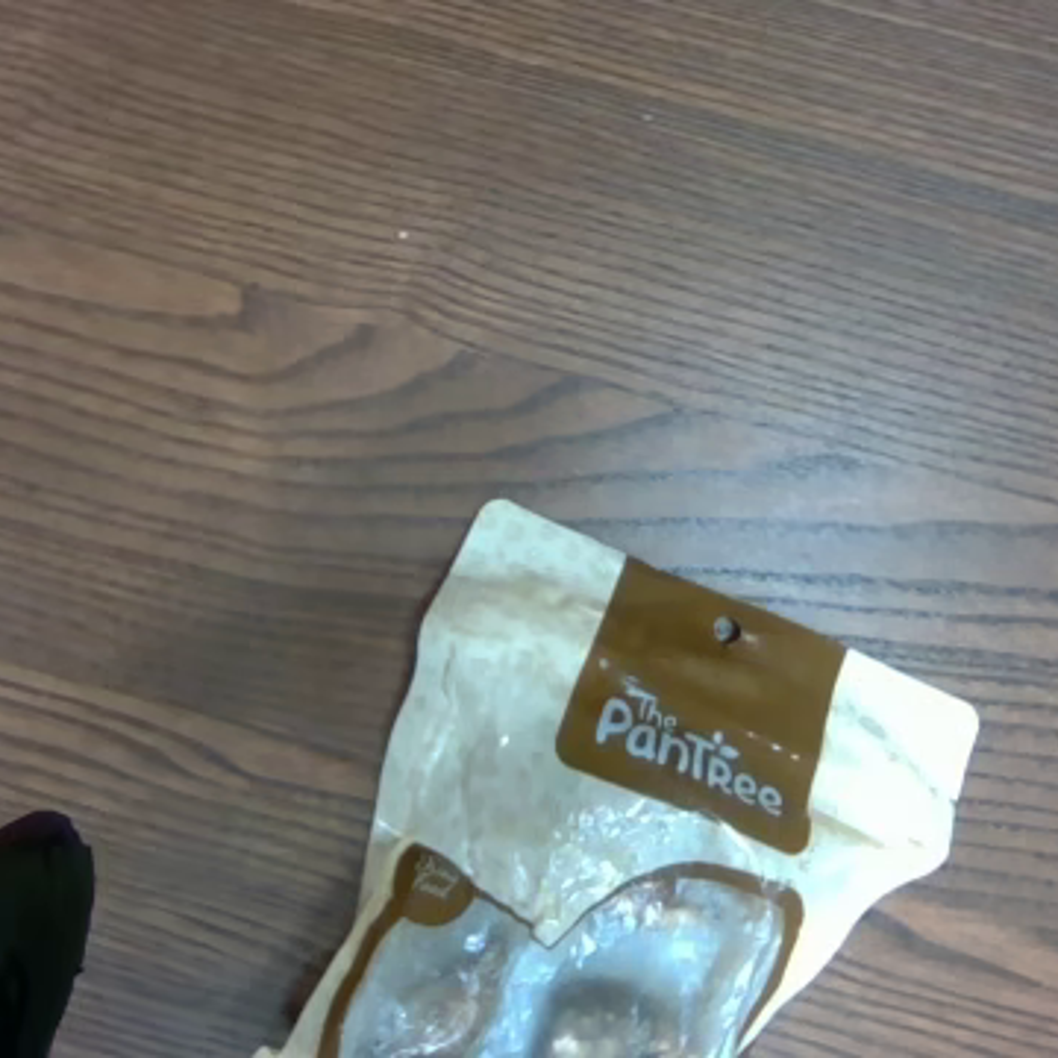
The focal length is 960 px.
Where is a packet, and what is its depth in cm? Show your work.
Pixel: (668, 792)
Edges: (379, 778), (832, 953)
Apparent size = sqrt((832 - 379)^2 + (953 - 778)^2) = 486 px
Actual size ≈ 13.8 cm
Distance from the camera = focal length * actual size / apparent size = 960 * 13.8 / 486 = 27.3 cm
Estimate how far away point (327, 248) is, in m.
0.286
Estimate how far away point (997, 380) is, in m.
0.289
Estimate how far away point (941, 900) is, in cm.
27.8
